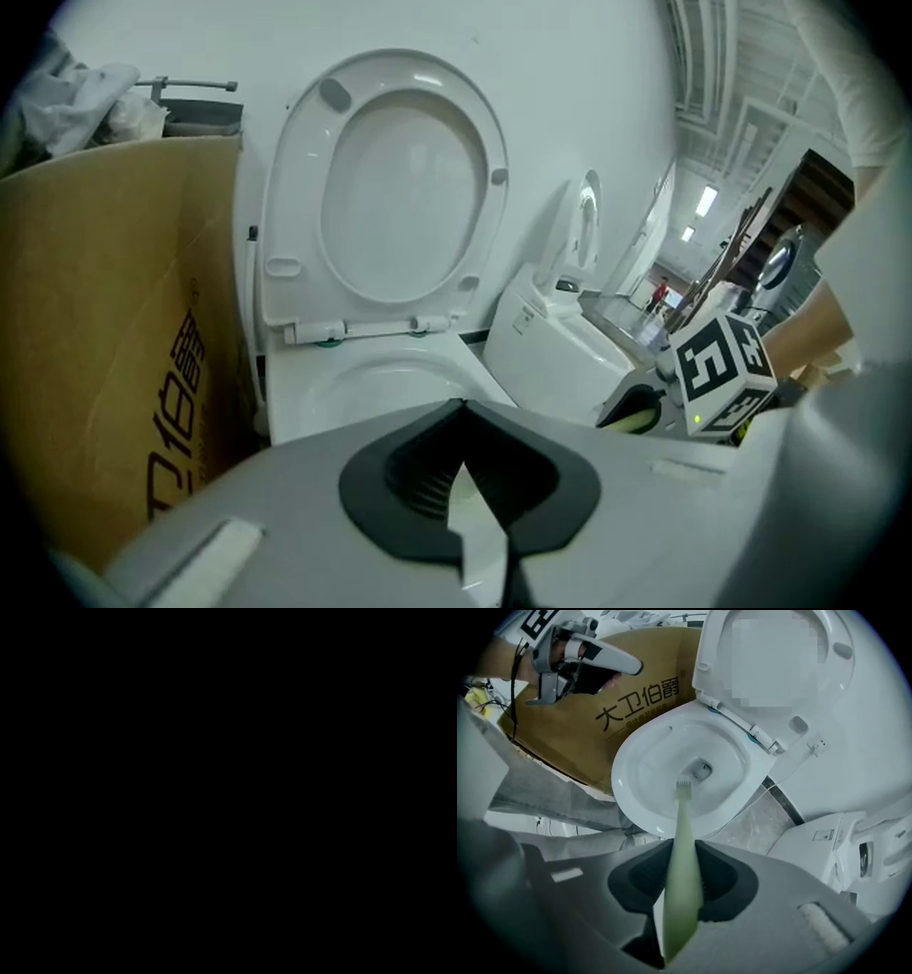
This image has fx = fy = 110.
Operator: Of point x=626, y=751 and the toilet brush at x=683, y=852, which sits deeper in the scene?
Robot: point x=626, y=751
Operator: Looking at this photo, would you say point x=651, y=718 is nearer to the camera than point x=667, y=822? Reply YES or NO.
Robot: NO
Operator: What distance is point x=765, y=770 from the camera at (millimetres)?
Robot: 254 millimetres
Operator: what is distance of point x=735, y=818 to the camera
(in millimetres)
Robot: 598 millimetres
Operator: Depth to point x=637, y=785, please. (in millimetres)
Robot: 295 millimetres
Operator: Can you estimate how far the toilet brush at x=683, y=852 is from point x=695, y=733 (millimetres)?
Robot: 403 millimetres
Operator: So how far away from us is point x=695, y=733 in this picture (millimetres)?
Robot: 387 millimetres
